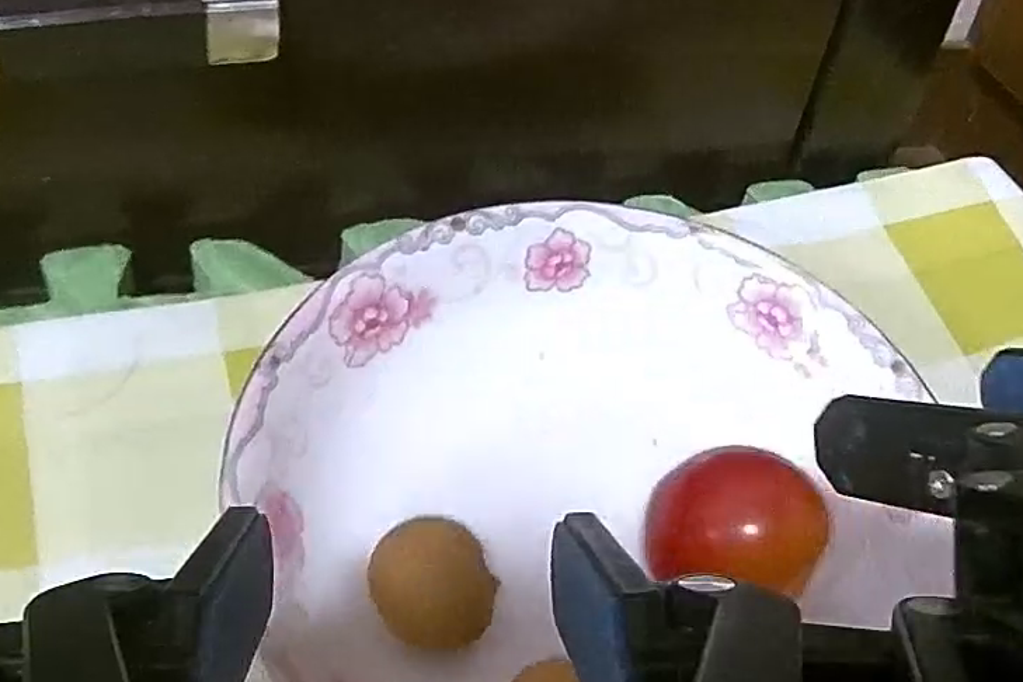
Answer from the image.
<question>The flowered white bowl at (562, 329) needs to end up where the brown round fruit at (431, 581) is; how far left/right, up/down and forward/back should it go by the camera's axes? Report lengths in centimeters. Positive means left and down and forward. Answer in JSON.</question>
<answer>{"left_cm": 3.7, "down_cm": 5.1, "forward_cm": -7.3}</answer>
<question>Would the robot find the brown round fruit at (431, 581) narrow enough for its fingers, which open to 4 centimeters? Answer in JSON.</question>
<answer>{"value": true}</answer>
